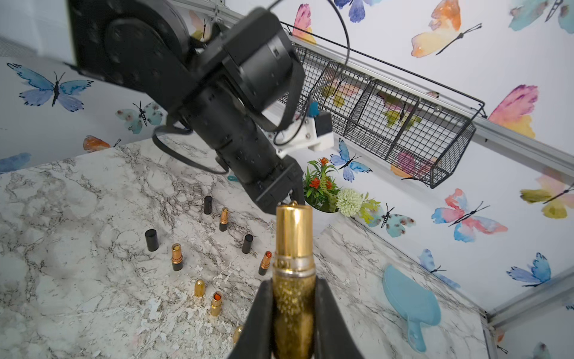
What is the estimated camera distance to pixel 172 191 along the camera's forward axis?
55.2 cm

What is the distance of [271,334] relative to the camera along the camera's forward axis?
0.260 feet

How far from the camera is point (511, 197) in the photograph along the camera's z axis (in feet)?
1.562

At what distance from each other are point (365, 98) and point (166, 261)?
602 millimetres

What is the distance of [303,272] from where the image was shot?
0.079 meters

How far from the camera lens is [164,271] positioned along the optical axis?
40.0 centimetres

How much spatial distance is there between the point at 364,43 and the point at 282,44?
0.466 m

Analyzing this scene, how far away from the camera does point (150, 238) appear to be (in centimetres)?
40.1

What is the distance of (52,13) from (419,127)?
24.14 inches

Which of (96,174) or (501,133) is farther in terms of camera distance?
(96,174)

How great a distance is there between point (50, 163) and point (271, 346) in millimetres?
736

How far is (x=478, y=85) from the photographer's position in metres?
0.440

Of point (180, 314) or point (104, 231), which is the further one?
point (104, 231)

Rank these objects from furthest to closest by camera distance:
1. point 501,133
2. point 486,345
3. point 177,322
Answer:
1. point 486,345
2. point 501,133
3. point 177,322

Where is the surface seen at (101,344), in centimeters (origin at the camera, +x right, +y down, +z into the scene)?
(-28.3, 23.5, 30.3)

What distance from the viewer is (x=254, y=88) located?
17.6 centimetres

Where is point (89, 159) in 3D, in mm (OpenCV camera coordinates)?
(-544, -48, 549)
